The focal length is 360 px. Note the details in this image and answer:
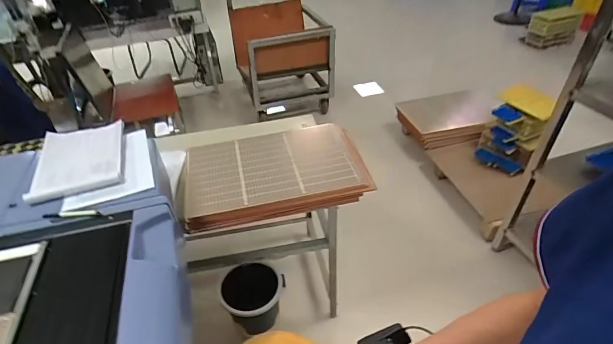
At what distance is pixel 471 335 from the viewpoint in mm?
438

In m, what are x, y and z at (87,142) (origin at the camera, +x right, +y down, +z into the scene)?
(-0.593, -0.079, 0.946)

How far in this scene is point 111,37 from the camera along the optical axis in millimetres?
2471

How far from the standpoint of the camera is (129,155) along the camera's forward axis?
3.000ft

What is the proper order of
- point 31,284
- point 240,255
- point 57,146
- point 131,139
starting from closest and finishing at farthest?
point 31,284 → point 57,146 → point 131,139 → point 240,255

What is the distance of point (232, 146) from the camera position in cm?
123.6

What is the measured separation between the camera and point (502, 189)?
1871 mm

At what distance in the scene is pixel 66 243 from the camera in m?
0.724

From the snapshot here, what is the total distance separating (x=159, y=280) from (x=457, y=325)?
52.9cm

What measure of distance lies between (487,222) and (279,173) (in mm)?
1192

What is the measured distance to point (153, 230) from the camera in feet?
2.483

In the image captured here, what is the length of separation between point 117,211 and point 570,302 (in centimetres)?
79.7

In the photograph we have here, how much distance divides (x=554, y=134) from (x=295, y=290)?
1175mm

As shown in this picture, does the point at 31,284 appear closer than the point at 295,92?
Yes

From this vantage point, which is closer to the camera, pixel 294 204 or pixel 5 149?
pixel 294 204

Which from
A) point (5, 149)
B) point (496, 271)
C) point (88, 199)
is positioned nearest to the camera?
point (88, 199)

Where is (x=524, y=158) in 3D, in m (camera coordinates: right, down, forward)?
(1.110, -0.062, 1.958)

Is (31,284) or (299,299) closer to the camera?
(31,284)

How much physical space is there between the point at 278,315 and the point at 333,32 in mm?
1975

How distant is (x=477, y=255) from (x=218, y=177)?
1.341m

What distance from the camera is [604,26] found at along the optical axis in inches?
49.17

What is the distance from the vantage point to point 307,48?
2594mm

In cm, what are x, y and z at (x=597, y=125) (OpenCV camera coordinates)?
(106.4, -16.7, 143.1)
